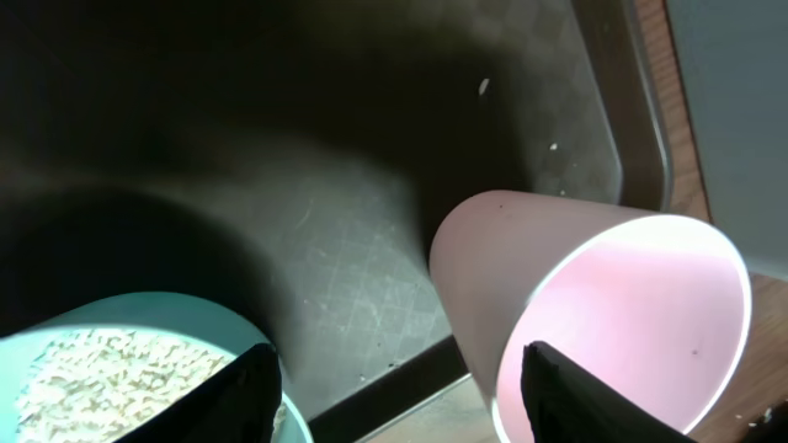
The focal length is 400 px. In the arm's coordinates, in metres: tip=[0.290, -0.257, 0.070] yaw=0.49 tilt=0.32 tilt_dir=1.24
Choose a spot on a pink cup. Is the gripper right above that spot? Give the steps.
Pink cup: at (616, 307)
Going straight down, the gripper lands at: (352, 262)
Gap right in the image: about 0.087 m
Gap up in the image: about -0.005 m
Image right, in the arm's axes = (cos(yaw), sin(yaw)) = (cos(0.49), sin(0.49)) = (0.882, 0.471)
Image up, in the arm's axes = (-sin(yaw), cos(yaw)) = (-0.471, 0.882)
Move = gap right * image right + gap up * image up = 0.087 * (0.882, 0.471) + (-0.005) * (-0.471, 0.882) = (0.079, 0.037) m
Goal = tip + move = (0.290, -0.257) + (0.079, 0.037) = (0.369, -0.220) m
Length of the move = sqrt(0.079^2 + 0.037^2) = 0.087 m
Lined up (within 0.02 m)? 0.087 >= 0.02, so no
